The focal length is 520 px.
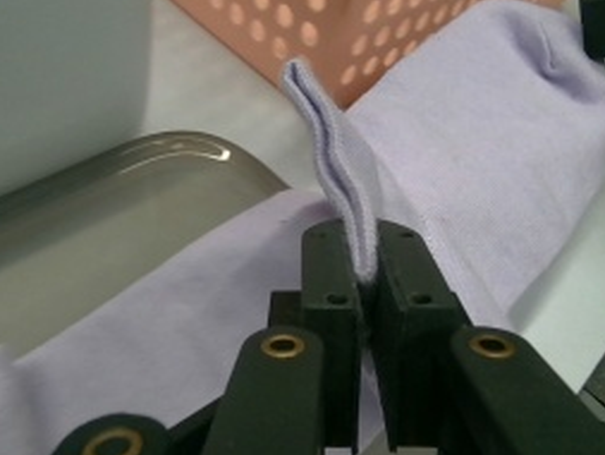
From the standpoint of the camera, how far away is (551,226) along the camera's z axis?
173mm

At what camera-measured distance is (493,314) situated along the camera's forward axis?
0.446 feet

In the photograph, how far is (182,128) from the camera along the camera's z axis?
0.219 metres

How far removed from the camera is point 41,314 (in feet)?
0.507

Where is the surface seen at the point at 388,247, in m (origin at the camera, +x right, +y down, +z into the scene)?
(0.016, 0.004, 0.096)

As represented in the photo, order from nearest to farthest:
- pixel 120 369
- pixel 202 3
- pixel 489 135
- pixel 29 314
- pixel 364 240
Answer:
pixel 364 240, pixel 120 369, pixel 29 314, pixel 489 135, pixel 202 3

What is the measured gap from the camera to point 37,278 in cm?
16.1

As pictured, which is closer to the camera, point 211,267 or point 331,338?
point 331,338

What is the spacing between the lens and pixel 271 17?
0.740ft

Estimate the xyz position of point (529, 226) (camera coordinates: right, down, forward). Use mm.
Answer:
(74, 0, 168)

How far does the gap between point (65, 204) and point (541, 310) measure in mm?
179

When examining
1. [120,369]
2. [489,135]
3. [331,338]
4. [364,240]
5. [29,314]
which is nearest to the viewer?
[331,338]

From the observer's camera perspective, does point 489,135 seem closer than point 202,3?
Yes

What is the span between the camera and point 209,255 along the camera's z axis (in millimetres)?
162

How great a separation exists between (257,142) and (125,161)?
56mm

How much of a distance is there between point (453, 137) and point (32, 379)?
141 mm

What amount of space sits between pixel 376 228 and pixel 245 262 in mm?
64

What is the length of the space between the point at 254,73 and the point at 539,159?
139mm

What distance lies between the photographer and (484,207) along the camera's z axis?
0.164 m

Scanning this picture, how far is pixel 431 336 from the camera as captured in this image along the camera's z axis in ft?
0.246

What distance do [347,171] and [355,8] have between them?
0.109 metres

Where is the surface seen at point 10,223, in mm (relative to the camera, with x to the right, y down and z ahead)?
(-96, -1, 171)

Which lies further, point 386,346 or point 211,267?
point 211,267
